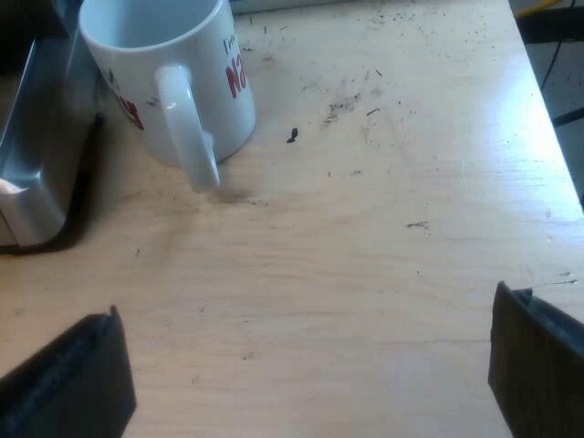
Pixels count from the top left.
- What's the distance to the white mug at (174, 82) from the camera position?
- It's 28.1 cm away.
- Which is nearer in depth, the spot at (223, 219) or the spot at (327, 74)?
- It's the spot at (223, 219).
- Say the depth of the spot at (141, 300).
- Around 31.4 cm.
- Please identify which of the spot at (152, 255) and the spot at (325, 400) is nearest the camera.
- The spot at (325, 400), I think.
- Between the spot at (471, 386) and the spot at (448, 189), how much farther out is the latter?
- Close to 6.5 cm.
